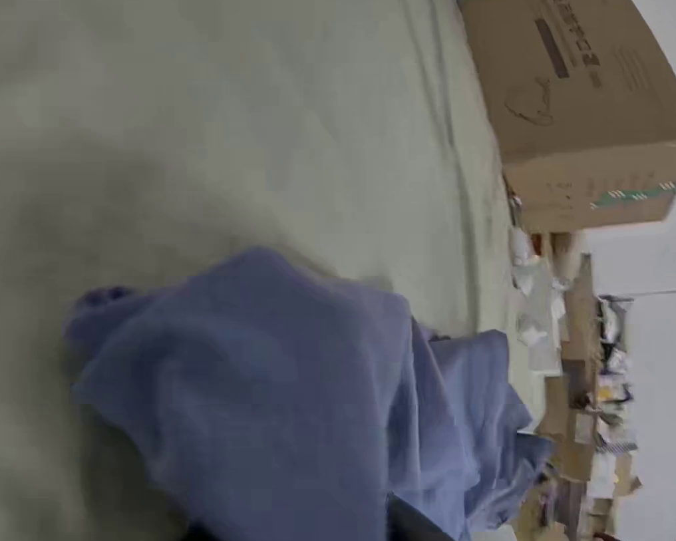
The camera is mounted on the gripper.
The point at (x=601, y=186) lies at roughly 842 mm from the camera.
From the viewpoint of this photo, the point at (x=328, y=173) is 197 mm away.
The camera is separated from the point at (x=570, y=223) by 1120 mm.
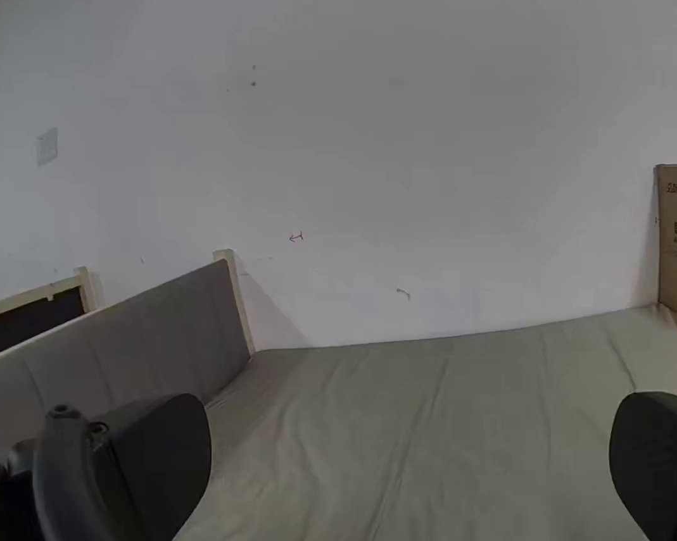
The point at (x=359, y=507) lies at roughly 550 mm from the camera.
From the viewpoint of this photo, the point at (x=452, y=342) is 1102 mm away.
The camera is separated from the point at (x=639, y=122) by 832 mm.
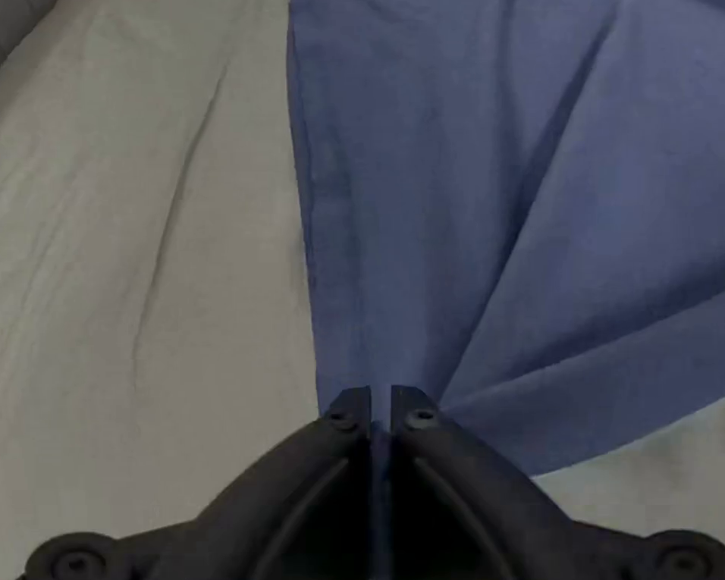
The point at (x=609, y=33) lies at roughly 231 mm from the camera.
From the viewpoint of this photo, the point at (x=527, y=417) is 140 mm away.
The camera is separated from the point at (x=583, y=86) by 214 mm.
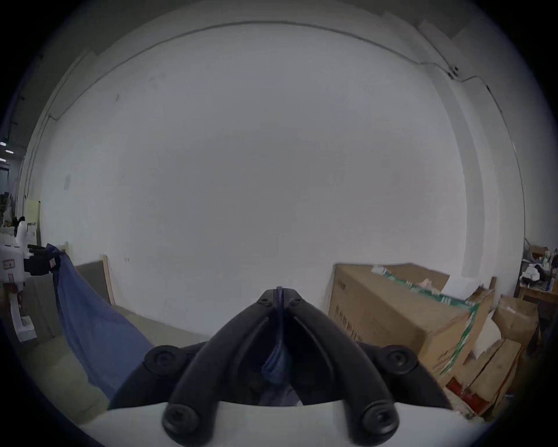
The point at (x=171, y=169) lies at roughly 770 mm from the camera.
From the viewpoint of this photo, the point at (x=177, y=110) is 770 mm away.
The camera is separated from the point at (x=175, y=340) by 649 mm.
